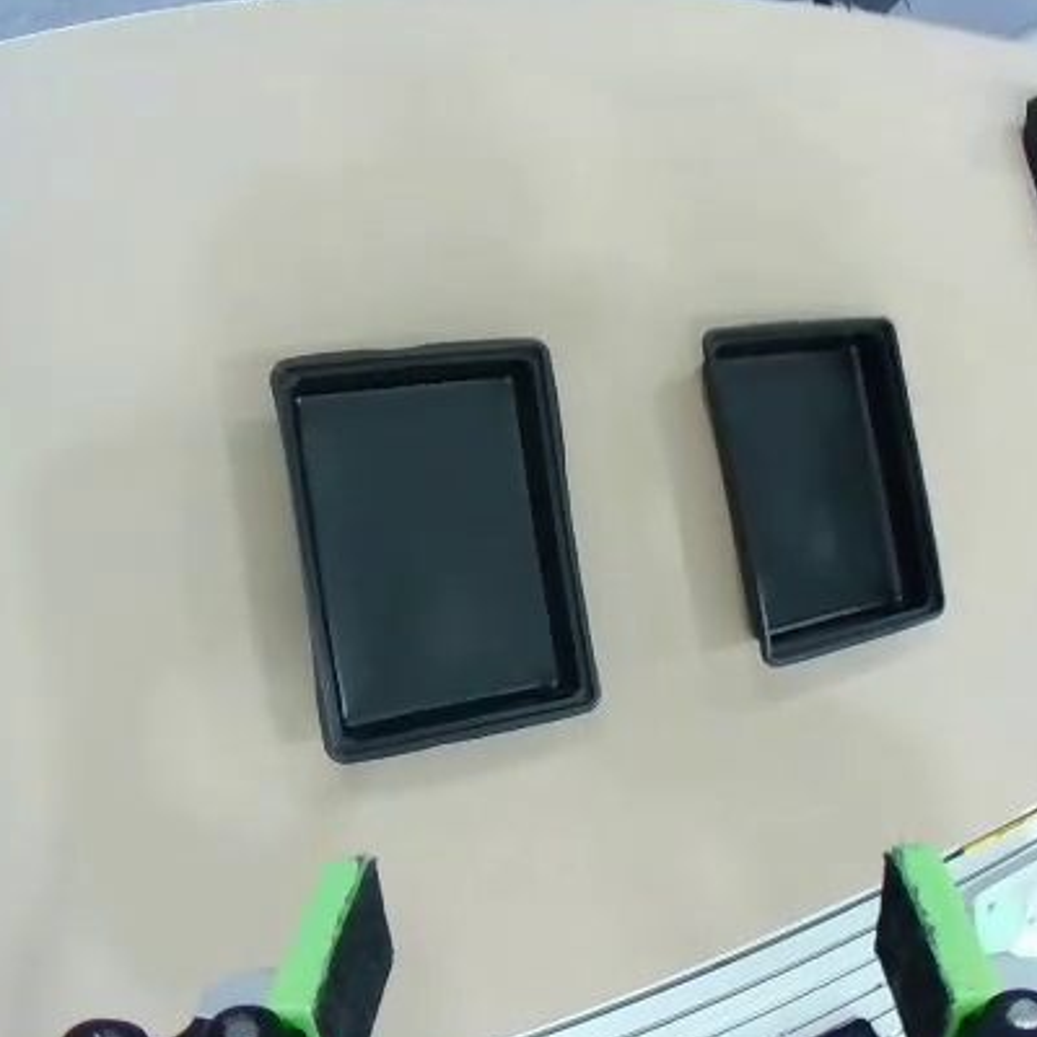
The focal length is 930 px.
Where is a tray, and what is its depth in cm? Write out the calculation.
Location: (444, 605)
Edges: (408, 350), (464, 737)
Size in the image = sqrt((464 - 408)**2 + (737 - 350)**2) = 391 px
True size ~ 19.0 cm
Distance from the camera = focal length * true size / size in the image = 930 * 19.0 / 391 = 45.2 cm
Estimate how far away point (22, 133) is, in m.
0.371
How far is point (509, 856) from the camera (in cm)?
48.2
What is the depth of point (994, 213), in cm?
63.1
